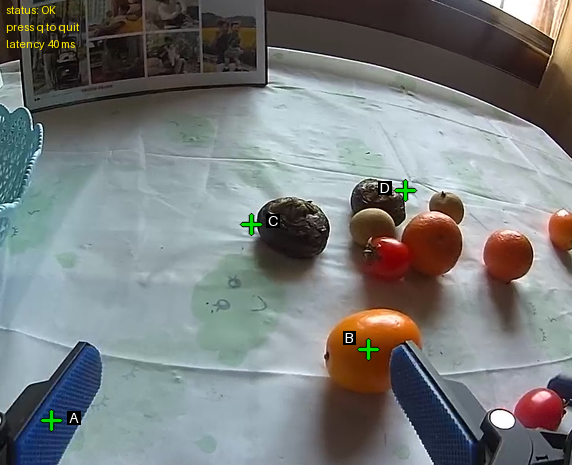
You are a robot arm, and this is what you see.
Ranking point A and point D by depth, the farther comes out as point D.
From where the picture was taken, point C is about 22.0 cm away.
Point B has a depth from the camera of 13.2 cm.
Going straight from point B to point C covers 11.6 cm.
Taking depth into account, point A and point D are 28.2 cm apart.
